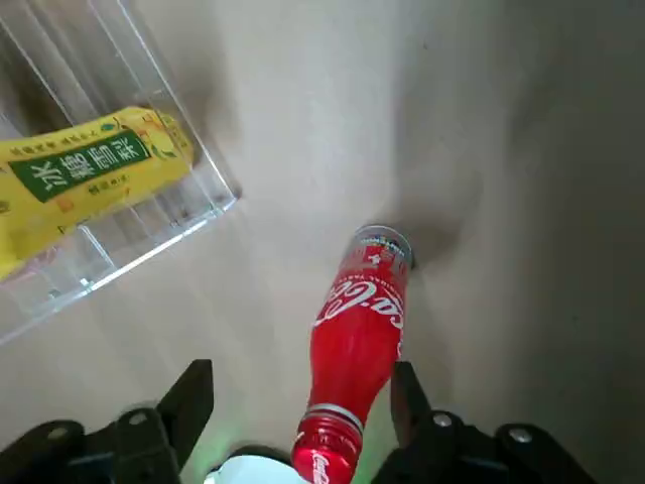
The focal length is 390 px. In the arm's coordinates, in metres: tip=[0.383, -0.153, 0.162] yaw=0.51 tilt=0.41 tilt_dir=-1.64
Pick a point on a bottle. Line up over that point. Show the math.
Bottle: pixel (358, 323)
Where the gripper would land: (367, 216)
Error right in the picture ≈ 0.013 m (measured in the arm's xy plane; from this camera angle, the point appears left of the landing spot)
Error up in the picture ≈ -0.014 m
Picture right, in the arm's axes = (cos(yaw), sin(yaw)) = (cos(0.51), sin(0.51)) = (0.873, 0.488)
Picture up, in the arm's axes = (-sin(yaw), cos(yaw)) = (-0.488, 0.873)
Move = error right * picture right + error up * picture up = 0.013 * (0.873, 0.488) + (-0.014) * (-0.488, 0.873) = (0.018, -0.006) m
Goal = tip + move = (0.383, -0.153) + (0.018, -0.006) = (0.401, -0.159) m
Distance to move = sqrt(0.018^2 + (-0.006)^2) = 0.019 m
Lined up before the move (within 0.02 m)? 0.019 < 0.02, so yes
